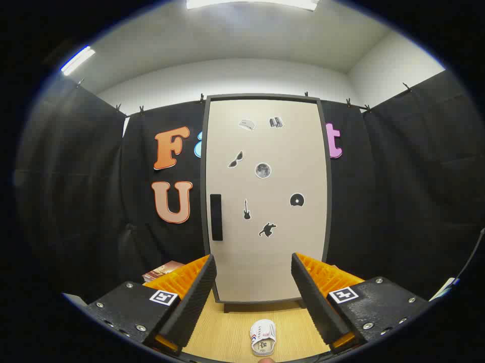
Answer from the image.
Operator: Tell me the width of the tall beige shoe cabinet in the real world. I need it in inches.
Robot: 13.5 in
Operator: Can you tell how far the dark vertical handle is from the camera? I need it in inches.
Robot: 16.4 in
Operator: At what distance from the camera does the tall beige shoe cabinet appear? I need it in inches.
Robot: 17.0 in
